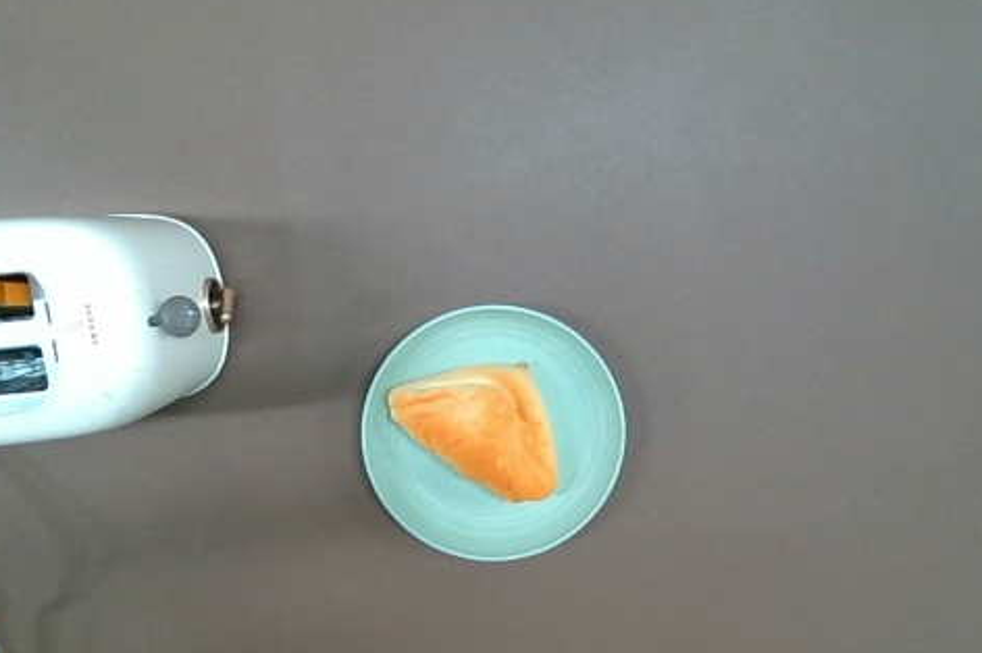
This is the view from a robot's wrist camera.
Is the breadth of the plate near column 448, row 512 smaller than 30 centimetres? yes
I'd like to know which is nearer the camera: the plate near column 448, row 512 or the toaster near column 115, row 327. the toaster
